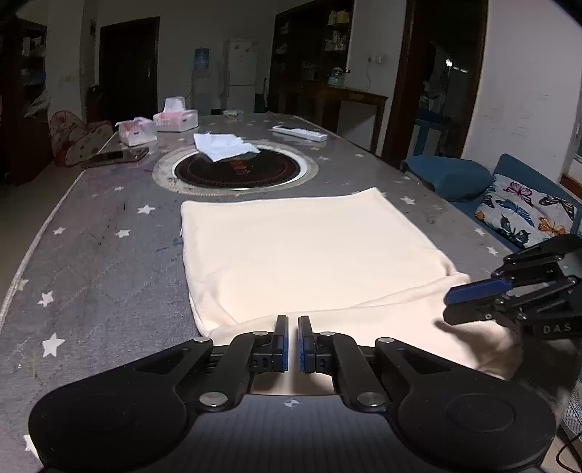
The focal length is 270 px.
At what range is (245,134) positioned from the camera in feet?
2.208

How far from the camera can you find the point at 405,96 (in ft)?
6.746

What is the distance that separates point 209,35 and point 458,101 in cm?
406.7

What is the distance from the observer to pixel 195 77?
3.652 metres

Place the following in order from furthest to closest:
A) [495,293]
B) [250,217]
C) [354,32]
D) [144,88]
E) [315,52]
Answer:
[144,88] > [315,52] > [354,32] > [250,217] > [495,293]

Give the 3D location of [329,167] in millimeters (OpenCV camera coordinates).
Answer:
(71, -174, 508)

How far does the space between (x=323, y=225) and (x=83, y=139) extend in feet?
11.148

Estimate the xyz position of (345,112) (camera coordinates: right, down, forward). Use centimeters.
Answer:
(61.0, -166.5, 277.7)

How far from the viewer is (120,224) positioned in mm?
295

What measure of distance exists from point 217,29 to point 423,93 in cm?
347.7

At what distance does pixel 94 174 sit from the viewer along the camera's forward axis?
0.427 m

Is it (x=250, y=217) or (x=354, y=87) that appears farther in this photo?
(x=354, y=87)

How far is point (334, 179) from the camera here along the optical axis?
0.456m

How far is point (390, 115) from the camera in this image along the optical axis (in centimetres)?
221.2

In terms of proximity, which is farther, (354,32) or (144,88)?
(144,88)

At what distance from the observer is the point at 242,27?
3343mm

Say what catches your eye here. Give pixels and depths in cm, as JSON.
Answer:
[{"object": "star-printed grey tablecloth", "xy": [91, 262], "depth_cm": 23.4}, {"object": "cream garment", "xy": [309, 251], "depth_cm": 27.3}]

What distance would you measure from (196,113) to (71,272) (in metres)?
0.662
